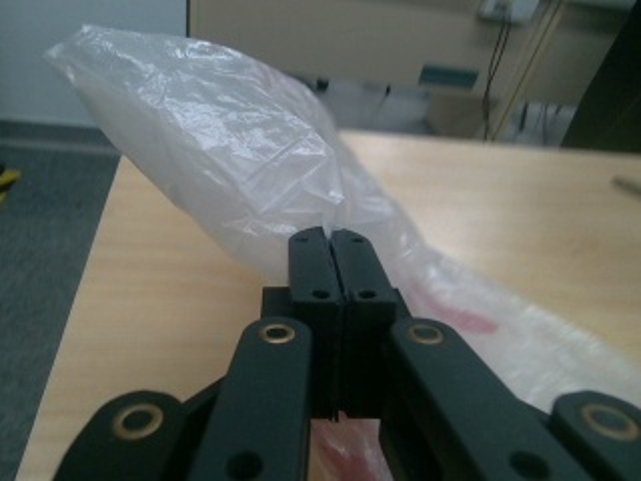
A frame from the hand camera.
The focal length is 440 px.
Operator: Estimate the real-world distance between point 71,177 and point 215,25.
Options: 67 centimetres | 40 centimetres
Robot: 67 centimetres
Operator: What's the spatial distance between point 25,173 and point 179,357?
Options: 49 centimetres | 83 centimetres | 140 centimetres | 235 centimetres
Robot: 140 centimetres
Operator: Determine whether point 35,157 or point 361,367 is closer to the camera.
Options: point 361,367 | point 35,157
Robot: point 361,367
Operator: I'm trying to figure out if point 25,173 or point 179,357 is closer to the camera. Which?
Options: point 179,357 | point 25,173
Robot: point 179,357
